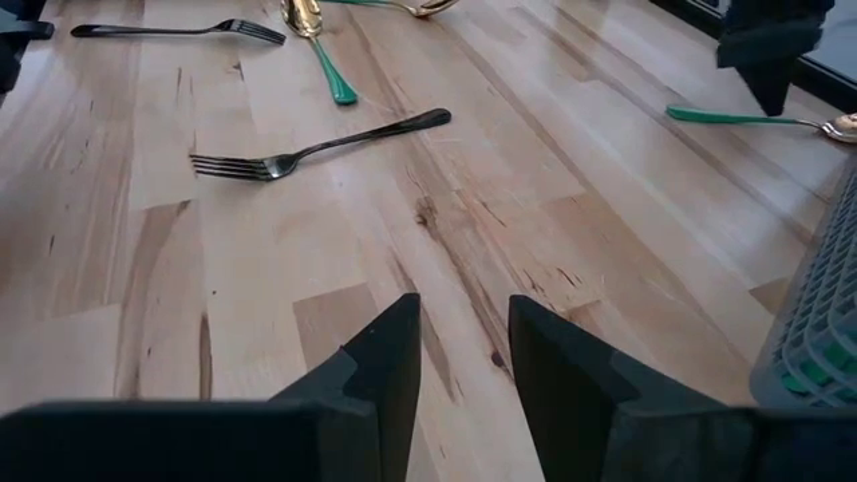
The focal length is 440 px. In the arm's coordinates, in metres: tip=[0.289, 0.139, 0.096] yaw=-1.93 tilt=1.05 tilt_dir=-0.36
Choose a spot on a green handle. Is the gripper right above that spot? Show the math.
Green handle: pixel (343, 94)
Going straight down, the gripper lands at: (445, 442)
Error right in the image: about -0.084 m
Error up in the image: about 0.286 m
Image right, in the arm's axes = (cos(yaw), sin(yaw)) = (cos(-1.93), sin(-1.93)) = (-0.352, -0.936)
Image up, in the arm's axes = (-sin(yaw), cos(yaw)) = (0.936, -0.352)
Move = error right * image right + error up * image up = -0.084 * (-0.352, -0.936) + 0.286 * (0.936, -0.352) = (0.297, -0.022) m
Goal = tip + move = (0.289, 0.139) + (0.297, -0.022) = (0.586, 0.117) m
Length of the move = sqrt(0.297^2 + (-0.022)^2) = 0.298 m
Lined up (within 0.02 m)? 0.298 >= 0.02, so no
